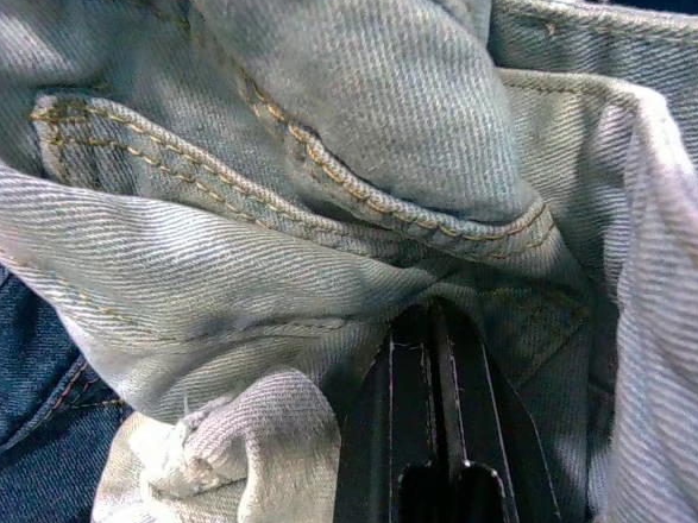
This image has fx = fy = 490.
Operator: how far away is the point at (x=381, y=259) from the camera in this shot
Reply in plain English.
Robot: The estimated depth of the point at (x=381, y=259) from the camera is 9.0 cm.
Operator: How far is the pale jeans seen at (x=337, y=118) from where the picture was taken? Reply in plain English.
Robot: The pale jeans seen at (x=337, y=118) sit 6.5 cm from the camera.
Operator: How far is the pale jeans seen at (x=337, y=118) away from the point at (x=200, y=301)? Reply in plain English.
Robot: The Euclidean distance from the pale jeans seen at (x=337, y=118) to the point at (x=200, y=301) measures 3.6 cm.
Operator: For the log: distance between the point at (x=440, y=453) and the point at (x=484, y=458)? Reply in plain English.
Robot: Between the point at (x=440, y=453) and the point at (x=484, y=458), the distance is 0.6 cm.
Operator: Could you check if the point at (x=484, y=458) is closer to the camera than 3 cm? (yes/no)
Robot: No
Operator: distance from camera to the point at (x=505, y=131)? Reply in plain English.
Robot: The camera is separated from the point at (x=505, y=131) by 6.8 cm.
Operator: How far away does the point at (x=490, y=149) sit from the point where this was shot? Reply in plain English.
Robot: The camera's distance to the point at (x=490, y=149) comes out to 6.6 cm.
Operator: Check whether the distance from the camera to the point at (x=440, y=453) is below 4.5 cm. (yes/no)
Robot: No
